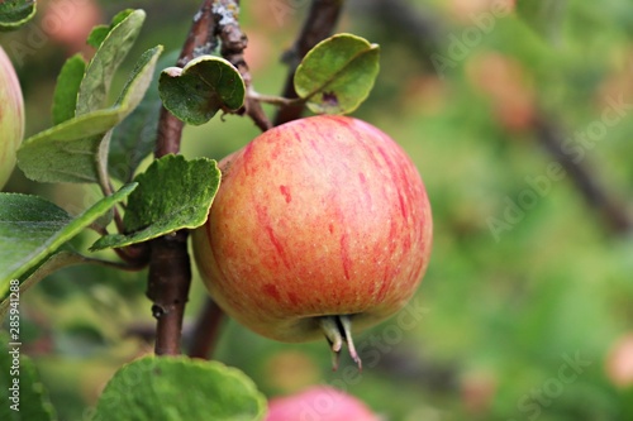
the ripe red apple @ (317, 230) width across - 72 mm
line length the ripe red apple @ (317, 230) to the green leaf @ (84, 134) - 76 mm
camera-to-ripe red apple @ (317, 230) distance - 402 mm
